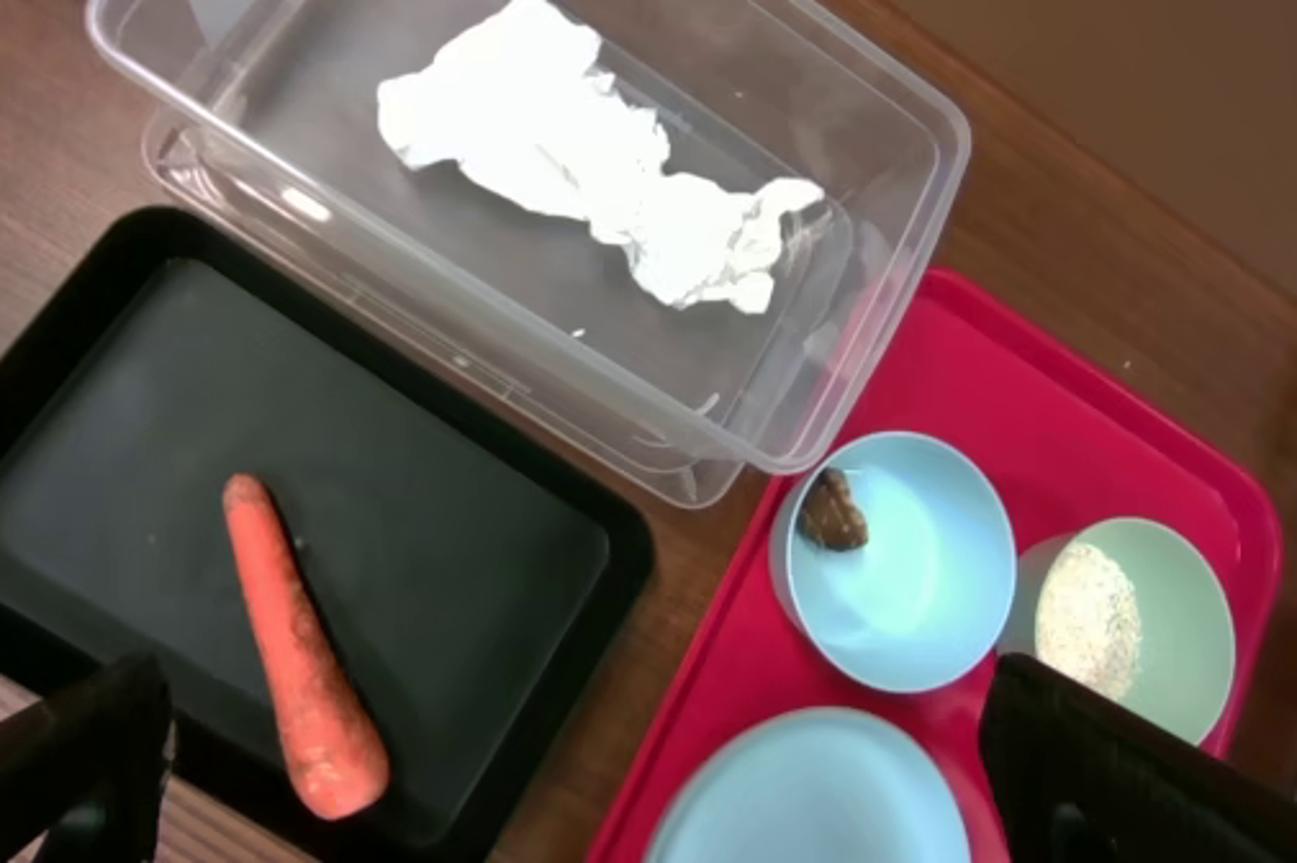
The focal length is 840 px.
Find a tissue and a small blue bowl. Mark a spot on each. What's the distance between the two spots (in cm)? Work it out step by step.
Tissue: at (512, 109), depth ≈ 39.2 cm
Small blue bowl: at (900, 604), depth ≈ 42.8 cm
Difference in the image plane ≈ 31.2 cm
Depth difference = 42.8 - 39.2 = 3.6 cm
Straight-line distance = √(difference in the image plane² + depth difference²) = √(31.2² + 3.6²) = 31.4 cm
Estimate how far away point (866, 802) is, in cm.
41.2
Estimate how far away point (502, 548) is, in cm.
39.3
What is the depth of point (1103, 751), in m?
0.074
